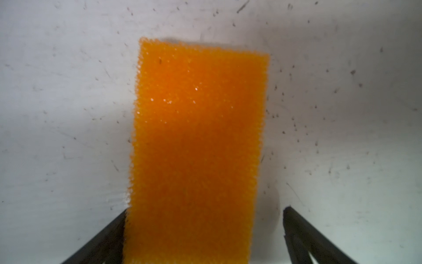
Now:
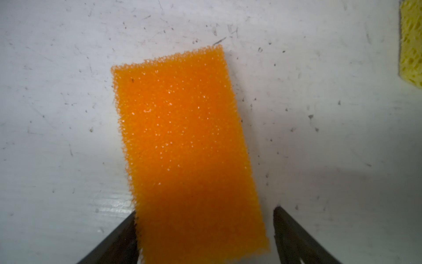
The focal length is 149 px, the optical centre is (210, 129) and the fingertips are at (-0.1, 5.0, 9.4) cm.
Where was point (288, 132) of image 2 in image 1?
[331, 94]
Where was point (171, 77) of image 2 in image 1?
[202, 71]
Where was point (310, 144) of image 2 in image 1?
[354, 102]
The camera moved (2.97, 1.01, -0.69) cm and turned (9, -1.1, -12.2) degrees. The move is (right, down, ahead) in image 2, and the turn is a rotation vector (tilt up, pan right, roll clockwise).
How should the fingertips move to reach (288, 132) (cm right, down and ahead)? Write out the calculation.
In image 1: (331, 94)
Lens distortion: small
Corrected for the turn = (331, 94) rotated by (-9, 1.1, 12.2) degrees = (337, 144)
Disparity in x = 337 - 288 = 49 px
Pixels from centre = 337 - 210 = 127 px
Depth = (focal length * move right - pixels from centre * move ahead) / disparity = (149 * 2.97 - 127 * (-0.69)) / 49 = (442.53 - (-87.63)) / 49 = 530.16 / 49 = 10.8 cm
Right of the camera = (x - centre x) * depth / focal length = (288 - 210) * 10.8 / 149 = 5.7 cm
Down from the camera = (y - centre y) * depth / focal length = (132 - 129) * 10.8 / 149 = 0.2 cm
Offset = (right, down, depth) - fingertips = (5.7, 0.2, 10.8) - (-0.1, 5.0, 9.4) = (5.8, -4.8, 1.4) cm
Between the fingers? no
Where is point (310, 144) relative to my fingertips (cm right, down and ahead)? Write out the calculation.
In image 1: (354, 102)
Lens distortion: small
Corrected for the turn = (354, 102) rotated by (-9, 1.1, 12.2) degrees = (360, 157)
Disparity in x = 360 - 310 = 50 px
Pixels from centre = 360 - 210 = 150 px
Depth = (focal length * move right - pixels from centre * move ahead) / disparity = (149 * 2.97 - 150 * (-0.69)) / 50 = (442.53 - (-103.5)) / 50 = 546.03 / 50 = 10.9 cm
Right of the camera = (x - centre x) * depth / focal length = (310 - 210) * 10.9 / 149 = 7.3 cm
Down from the camera = (y - centre y) * depth / focal length = (144 - 129) * 10.9 / 149 = 1.1 cm
Offset = (right, down, depth) - fingertips = (7.3, 1.1, 10.9) - (-0.1, 5.0, 9.4) = (7.4, -3.9, 1.5) cm
Between the fingers? no
